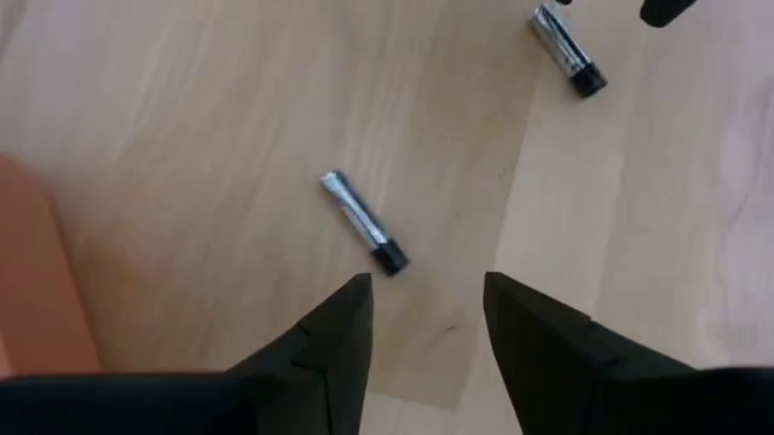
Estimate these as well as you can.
<question>Could you estimate how far the battery at (388, 254) is from the camera?</question>
<answer>14.2 cm.</answer>
<question>Is the gripper's aim off the battery at (388, 254) by no more than 3 cm?</question>
<answer>yes</answer>
